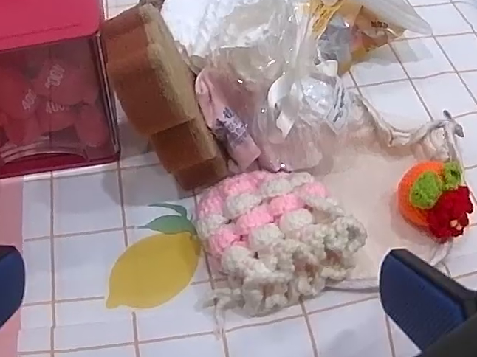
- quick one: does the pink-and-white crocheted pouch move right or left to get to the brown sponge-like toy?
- left
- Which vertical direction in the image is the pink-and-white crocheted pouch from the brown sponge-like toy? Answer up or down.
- down
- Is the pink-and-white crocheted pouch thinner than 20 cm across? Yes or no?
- yes
